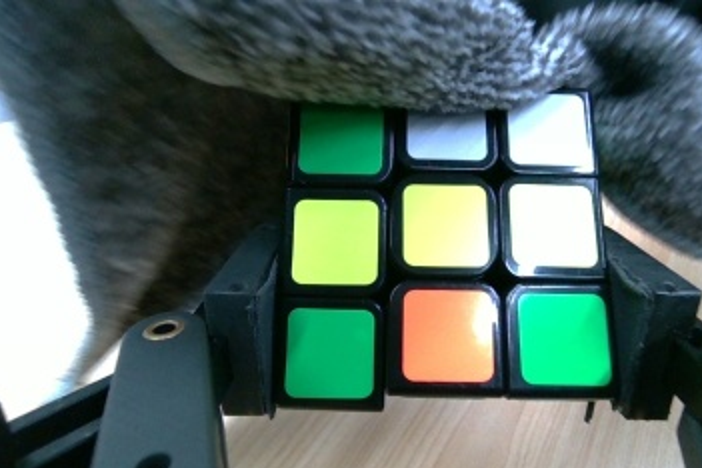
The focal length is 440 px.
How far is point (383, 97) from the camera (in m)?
0.084
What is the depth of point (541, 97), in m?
0.089
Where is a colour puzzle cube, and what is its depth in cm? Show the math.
Location: (445, 297)
Edges: (279, 259), (600, 243)
Size in pixels = √((600 − 279)² + (259 − 243)²) = 321 px
Actual size ≈ 6.2 cm
Depth = focal length × actual size ÷ size in pixels = 440 × 6.2 ÷ 321 = 8.5 cm
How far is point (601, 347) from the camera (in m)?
0.078
